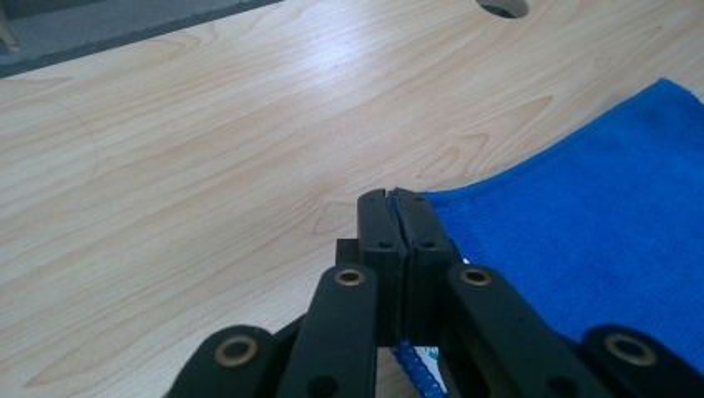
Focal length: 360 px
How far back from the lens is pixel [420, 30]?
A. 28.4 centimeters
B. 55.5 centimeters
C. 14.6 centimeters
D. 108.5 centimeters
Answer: A. 28.4 centimeters
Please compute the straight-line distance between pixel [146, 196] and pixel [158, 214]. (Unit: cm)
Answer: 1.3 centimeters
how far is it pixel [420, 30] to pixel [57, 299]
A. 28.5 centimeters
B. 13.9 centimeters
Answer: A. 28.5 centimeters
